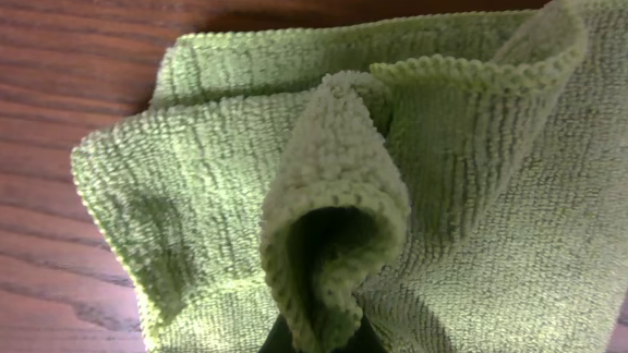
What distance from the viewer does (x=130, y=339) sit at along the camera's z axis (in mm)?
146

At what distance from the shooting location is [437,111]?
92 mm

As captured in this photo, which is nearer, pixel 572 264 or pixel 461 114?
pixel 461 114

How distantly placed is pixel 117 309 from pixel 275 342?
0.365ft

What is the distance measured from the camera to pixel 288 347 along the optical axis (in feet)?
0.197

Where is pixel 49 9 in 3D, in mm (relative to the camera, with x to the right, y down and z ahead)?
(-85, -54, 113)

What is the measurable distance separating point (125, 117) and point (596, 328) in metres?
0.183

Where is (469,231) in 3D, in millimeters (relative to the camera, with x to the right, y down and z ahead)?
(47, 17, 106)

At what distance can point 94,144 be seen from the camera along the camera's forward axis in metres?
0.102

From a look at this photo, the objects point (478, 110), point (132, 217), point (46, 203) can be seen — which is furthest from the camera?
point (46, 203)

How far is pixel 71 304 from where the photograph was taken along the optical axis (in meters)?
0.141

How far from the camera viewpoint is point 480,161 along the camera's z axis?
93mm

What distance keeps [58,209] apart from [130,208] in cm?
4.5

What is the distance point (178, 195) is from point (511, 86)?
0.097 metres

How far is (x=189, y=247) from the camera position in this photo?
11.7 centimetres

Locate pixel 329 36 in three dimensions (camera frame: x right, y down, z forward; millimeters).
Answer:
(5, -43, 107)

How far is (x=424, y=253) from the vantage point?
4.37 inches

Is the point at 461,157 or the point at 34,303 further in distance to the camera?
the point at 34,303

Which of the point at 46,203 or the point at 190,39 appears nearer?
the point at 190,39

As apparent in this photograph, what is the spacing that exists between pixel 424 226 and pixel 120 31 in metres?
0.116

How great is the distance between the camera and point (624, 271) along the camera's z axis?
0.119 metres

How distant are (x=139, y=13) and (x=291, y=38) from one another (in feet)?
0.170

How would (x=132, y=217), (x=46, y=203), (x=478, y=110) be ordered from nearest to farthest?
(x=478, y=110)
(x=132, y=217)
(x=46, y=203)
